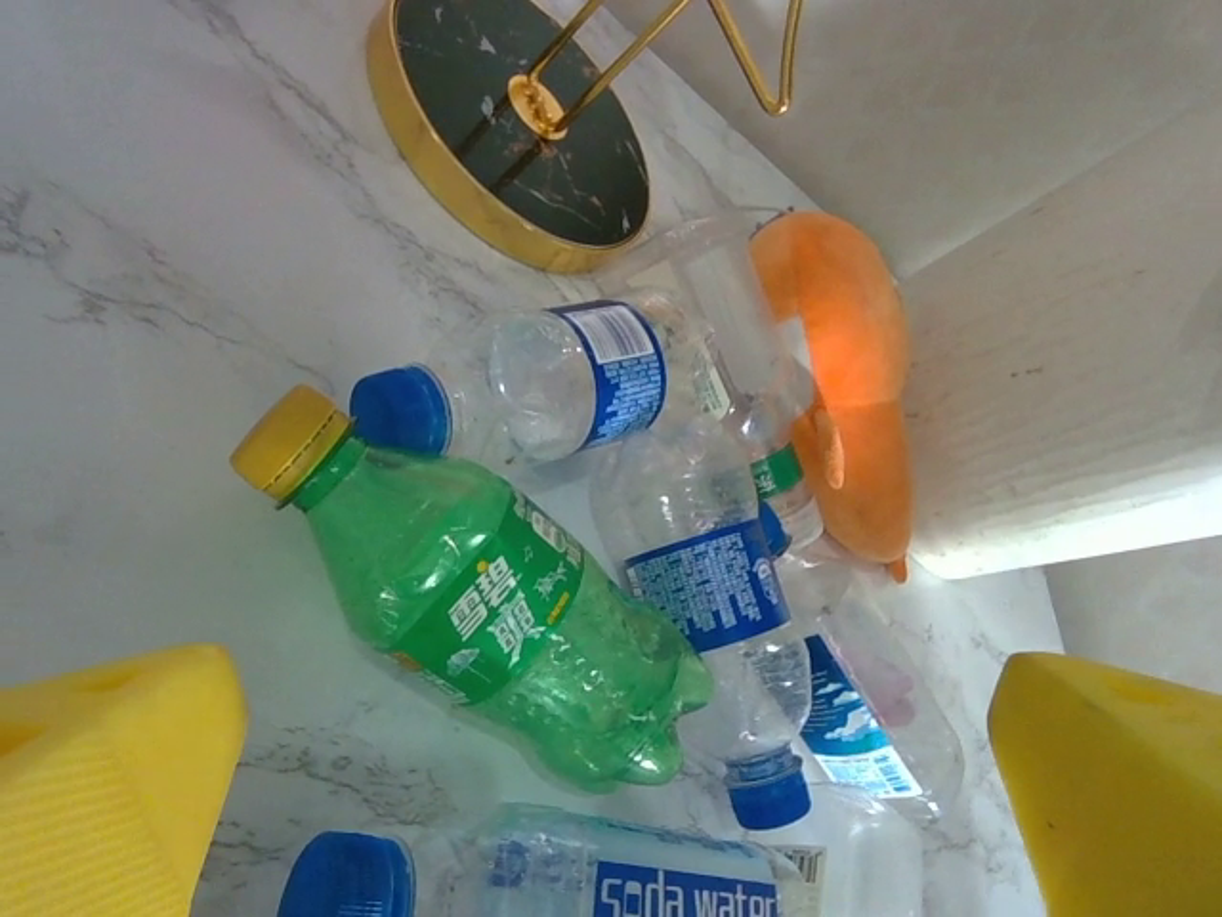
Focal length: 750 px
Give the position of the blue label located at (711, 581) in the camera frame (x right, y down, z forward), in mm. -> 38, 47, 276
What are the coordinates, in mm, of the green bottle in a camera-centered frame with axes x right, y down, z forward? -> -40, 32, 198
